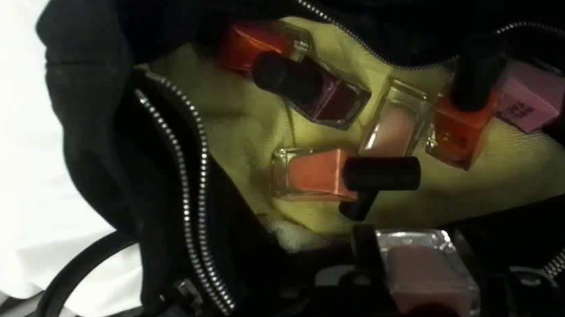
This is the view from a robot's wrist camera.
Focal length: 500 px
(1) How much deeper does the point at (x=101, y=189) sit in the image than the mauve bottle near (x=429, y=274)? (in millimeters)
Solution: 48 millimeters
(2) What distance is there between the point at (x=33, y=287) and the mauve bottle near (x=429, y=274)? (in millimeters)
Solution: 375 millimeters
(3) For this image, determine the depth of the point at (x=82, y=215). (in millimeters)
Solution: 383 millimeters
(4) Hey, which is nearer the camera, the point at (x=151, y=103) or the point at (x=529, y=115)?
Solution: The point at (x=151, y=103)
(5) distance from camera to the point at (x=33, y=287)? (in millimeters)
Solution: 416 millimeters
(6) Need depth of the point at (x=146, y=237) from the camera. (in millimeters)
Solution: 183 millimeters
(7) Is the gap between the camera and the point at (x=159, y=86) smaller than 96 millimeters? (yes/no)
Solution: No
